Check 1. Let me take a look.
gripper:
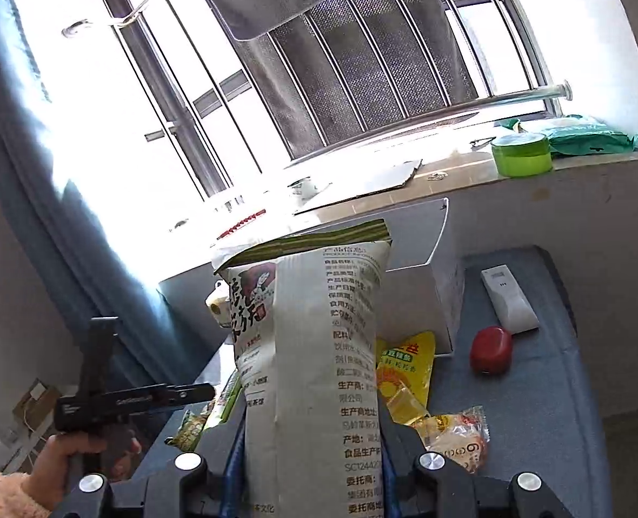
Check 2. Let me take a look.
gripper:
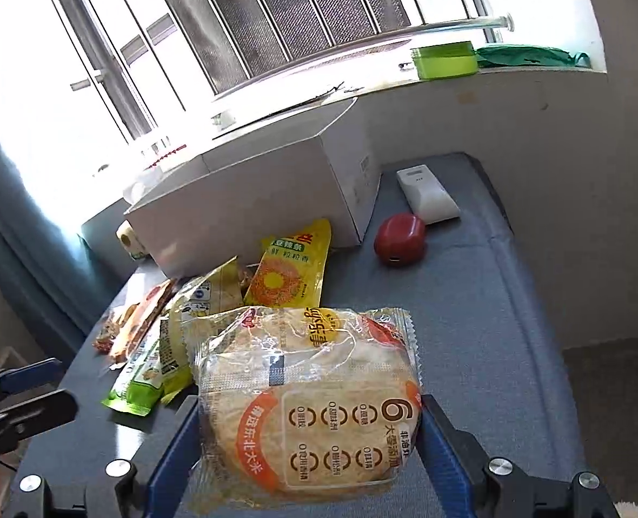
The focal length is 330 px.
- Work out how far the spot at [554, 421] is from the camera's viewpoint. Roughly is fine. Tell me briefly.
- 0.13m.
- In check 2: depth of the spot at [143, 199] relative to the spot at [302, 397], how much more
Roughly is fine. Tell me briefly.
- Around 0.33m deeper.
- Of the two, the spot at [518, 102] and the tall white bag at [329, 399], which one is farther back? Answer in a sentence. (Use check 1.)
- The spot at [518, 102] is more distant.
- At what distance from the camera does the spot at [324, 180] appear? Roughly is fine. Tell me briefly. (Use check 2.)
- Depth: 0.30m.
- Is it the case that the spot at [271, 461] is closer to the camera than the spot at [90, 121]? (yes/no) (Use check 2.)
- Yes
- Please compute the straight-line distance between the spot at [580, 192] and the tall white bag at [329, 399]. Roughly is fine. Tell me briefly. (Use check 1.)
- Roughly 0.56m in a straight line.
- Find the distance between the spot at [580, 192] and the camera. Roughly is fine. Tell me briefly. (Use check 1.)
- 0.41m, roughly.
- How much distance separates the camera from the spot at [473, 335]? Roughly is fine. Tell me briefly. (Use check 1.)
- Estimated at 0.36m.
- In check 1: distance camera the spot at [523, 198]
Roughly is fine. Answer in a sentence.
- The depth is 0.46m.
